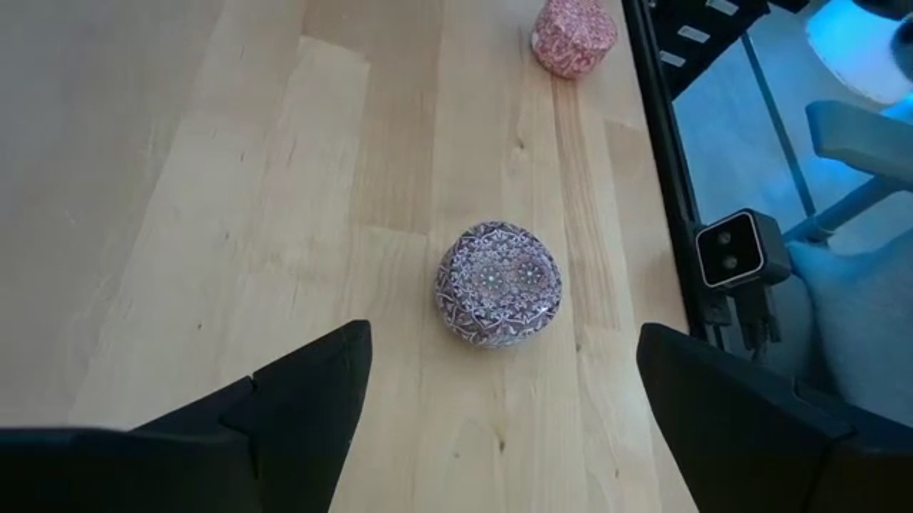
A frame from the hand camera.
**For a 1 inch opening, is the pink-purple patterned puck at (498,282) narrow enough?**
no

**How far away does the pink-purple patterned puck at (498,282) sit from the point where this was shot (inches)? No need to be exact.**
9 inches

